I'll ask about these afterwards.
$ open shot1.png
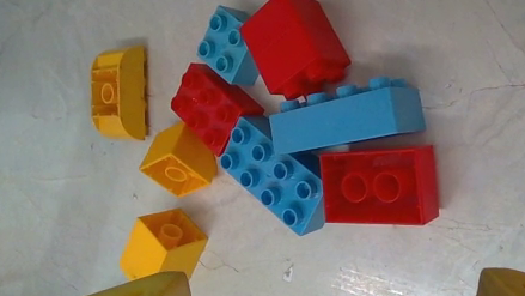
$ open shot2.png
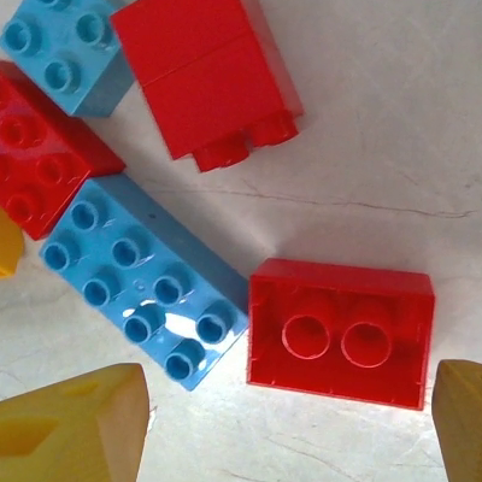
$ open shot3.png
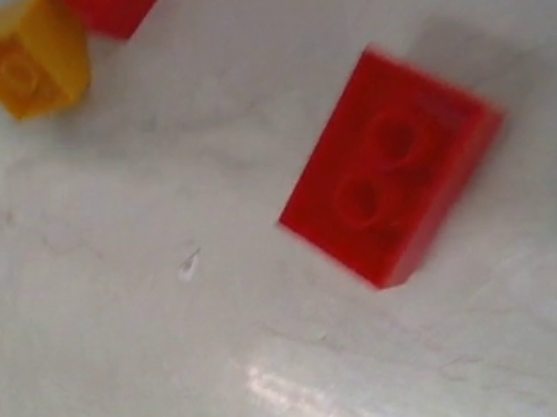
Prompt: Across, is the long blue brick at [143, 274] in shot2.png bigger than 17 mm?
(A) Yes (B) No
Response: (A) Yes

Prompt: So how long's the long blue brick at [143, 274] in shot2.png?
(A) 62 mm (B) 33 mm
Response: (A) 62 mm

